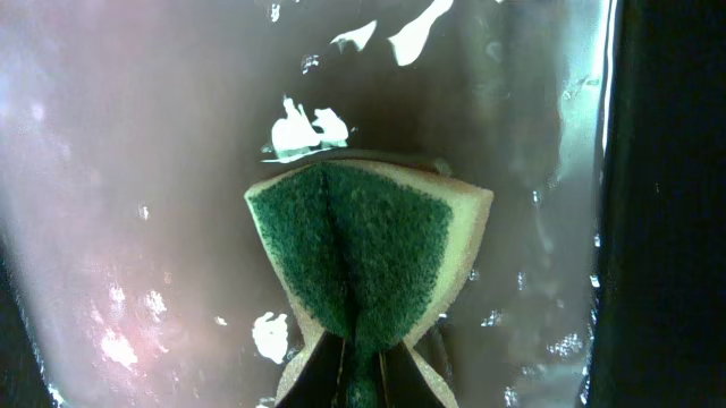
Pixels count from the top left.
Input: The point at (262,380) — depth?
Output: 5 inches
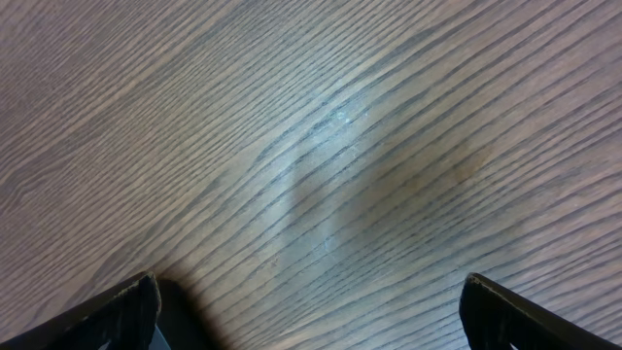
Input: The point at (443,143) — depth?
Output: 8 inches
